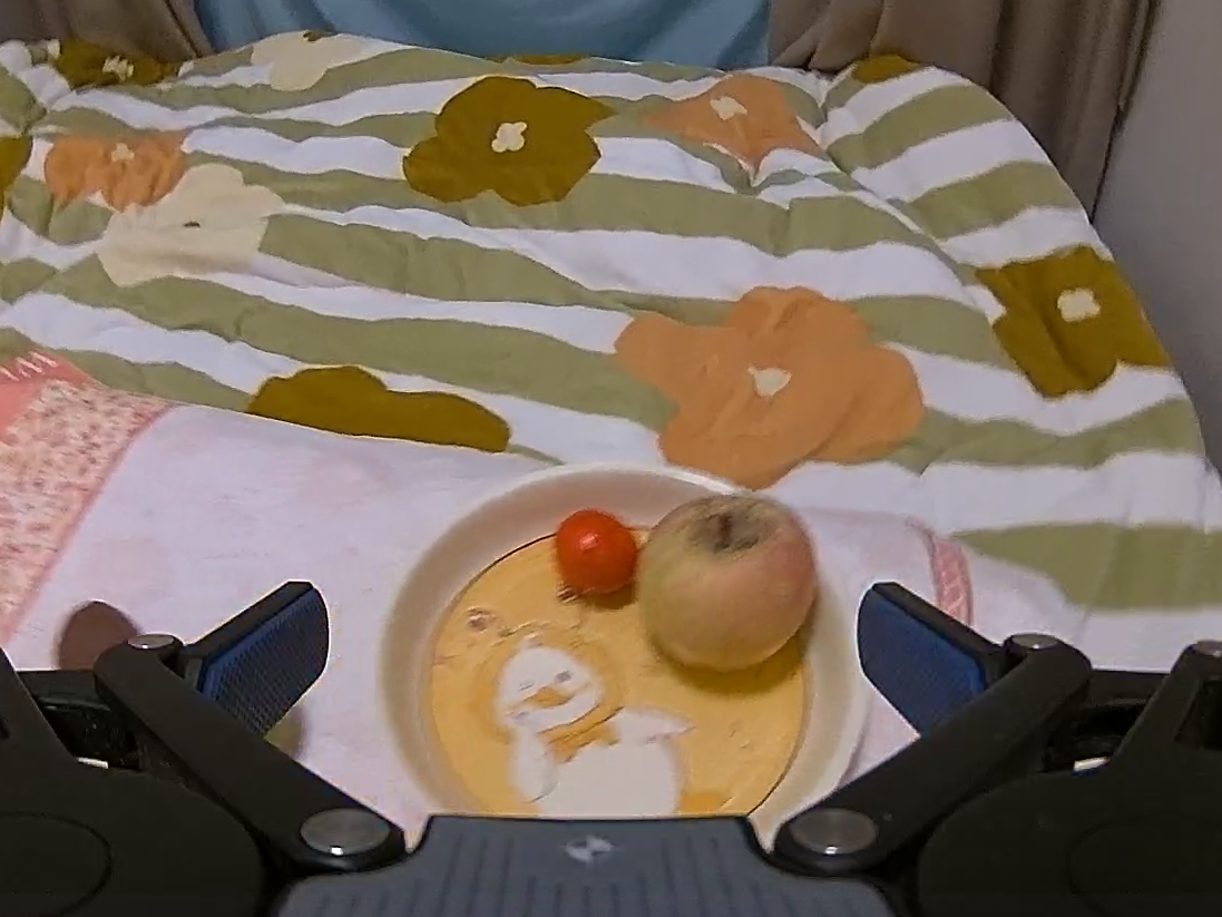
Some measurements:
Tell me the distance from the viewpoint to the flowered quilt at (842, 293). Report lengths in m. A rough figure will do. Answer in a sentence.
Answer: The flowered quilt at (842, 293) sits 0.79 m from the camera.
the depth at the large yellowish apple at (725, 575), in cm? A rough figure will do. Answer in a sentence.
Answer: The distance from the camera to the large yellowish apple at (725, 575) is 30 cm.
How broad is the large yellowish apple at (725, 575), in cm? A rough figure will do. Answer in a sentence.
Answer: Edge to edge, the large yellowish apple at (725, 575) spans 7 cm.
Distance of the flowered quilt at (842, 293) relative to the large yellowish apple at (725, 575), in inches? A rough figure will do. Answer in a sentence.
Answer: Measured in 3D, the distance from the large yellowish apple at (725, 575) to the flowered quilt at (842, 293) is 22 in.
